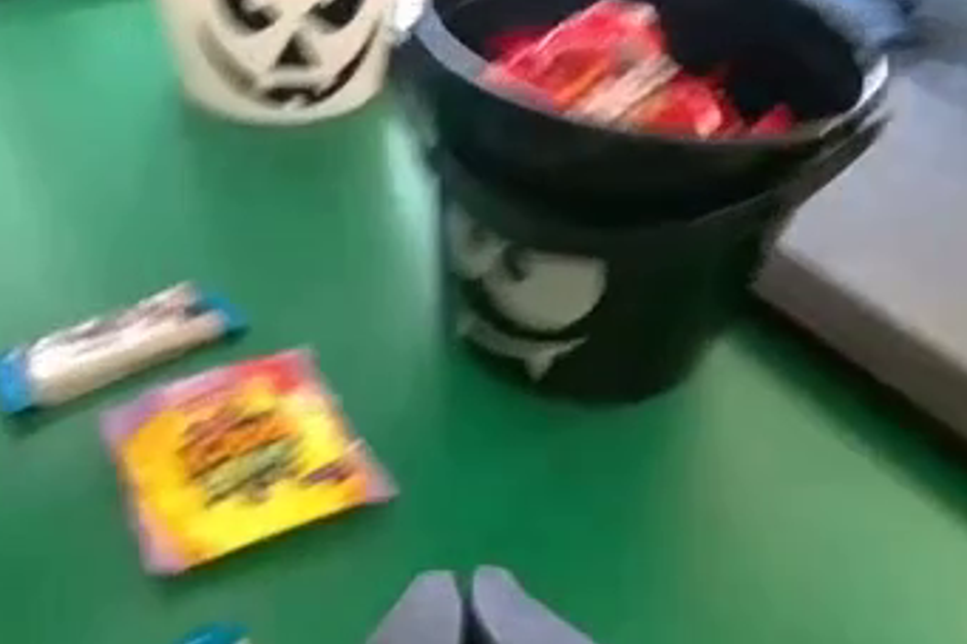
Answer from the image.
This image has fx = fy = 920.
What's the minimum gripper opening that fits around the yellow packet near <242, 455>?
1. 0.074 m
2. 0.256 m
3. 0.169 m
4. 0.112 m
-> 1
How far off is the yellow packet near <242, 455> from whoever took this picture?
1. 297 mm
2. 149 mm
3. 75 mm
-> 1
